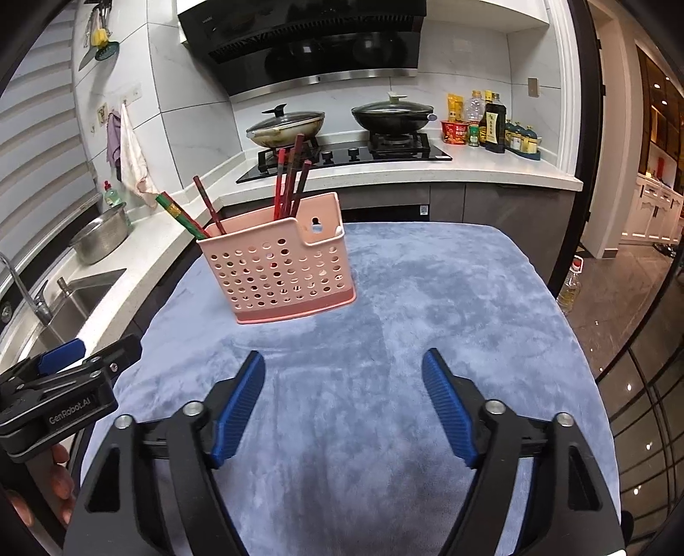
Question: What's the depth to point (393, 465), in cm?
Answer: It's roughly 20.1 centimetres from the lens.

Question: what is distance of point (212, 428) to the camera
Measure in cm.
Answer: Point (212, 428) sits about 6.3 centimetres away.

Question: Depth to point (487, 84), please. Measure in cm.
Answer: The depth is 88.9 centimetres.

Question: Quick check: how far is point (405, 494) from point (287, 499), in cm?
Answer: It's about 10.8 centimetres.

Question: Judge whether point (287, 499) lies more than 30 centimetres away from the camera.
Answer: Nope

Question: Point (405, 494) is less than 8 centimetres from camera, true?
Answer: Nope

